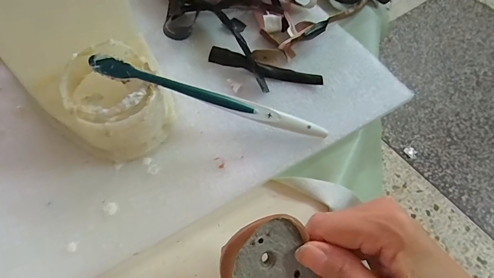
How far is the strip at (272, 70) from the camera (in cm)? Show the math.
Edges: (209, 53), (323, 84)
Physical size across the line of sight ≈ 11.1 cm
Size in pixels = √((323 - 209)² + (84 - 53)²) = 118 px
Focal length ≈ 320 px
Distance = focal length · physical size / size in pixels = 320 · 11.1 / 118 = 30.1 cm
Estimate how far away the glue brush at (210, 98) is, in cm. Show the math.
Edges: (88, 61), (327, 136)
Physical size across the line of sight ≈ 19.3 cm
Size in pixels = √((327 - 88)² + (136 - 61)²) = 250 px
Distance = focal length · physical size / size in pixels = 320 · 19.3 / 250 = 24.7 cm
